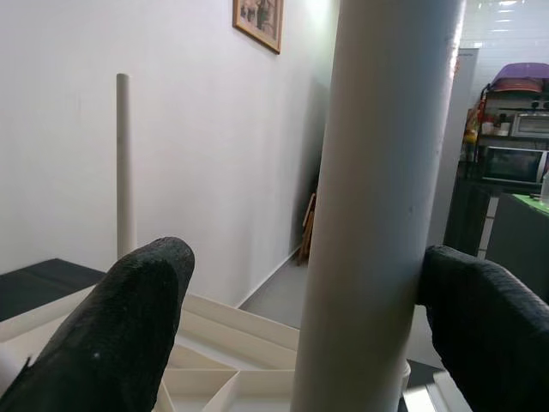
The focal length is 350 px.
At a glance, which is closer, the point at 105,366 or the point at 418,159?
the point at 105,366

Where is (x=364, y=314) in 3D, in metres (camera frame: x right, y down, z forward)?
(0.021, 0.026, 0.085)

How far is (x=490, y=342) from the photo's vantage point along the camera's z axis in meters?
0.068

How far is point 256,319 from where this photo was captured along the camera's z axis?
515 millimetres

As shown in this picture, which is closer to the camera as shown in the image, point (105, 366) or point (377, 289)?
point (105, 366)

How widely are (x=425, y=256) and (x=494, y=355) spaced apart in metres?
0.029

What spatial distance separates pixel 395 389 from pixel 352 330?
0.94 inches

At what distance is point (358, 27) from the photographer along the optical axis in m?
0.079

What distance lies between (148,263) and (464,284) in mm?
69

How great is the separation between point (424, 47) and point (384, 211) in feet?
0.121

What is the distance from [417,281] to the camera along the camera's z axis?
0.283 feet

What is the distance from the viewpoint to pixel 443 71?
8.0cm

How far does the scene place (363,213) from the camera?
82 mm

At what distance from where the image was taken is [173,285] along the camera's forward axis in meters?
0.079

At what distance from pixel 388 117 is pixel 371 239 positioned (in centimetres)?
2.8

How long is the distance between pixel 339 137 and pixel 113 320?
61 millimetres

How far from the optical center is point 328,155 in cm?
8.7

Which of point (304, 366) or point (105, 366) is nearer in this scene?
point (105, 366)

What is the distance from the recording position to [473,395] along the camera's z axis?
0.245ft

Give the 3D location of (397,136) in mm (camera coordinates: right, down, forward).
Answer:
(27, -15, 79)

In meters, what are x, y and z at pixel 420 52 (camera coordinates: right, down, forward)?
(0.031, -0.033, 0.076)
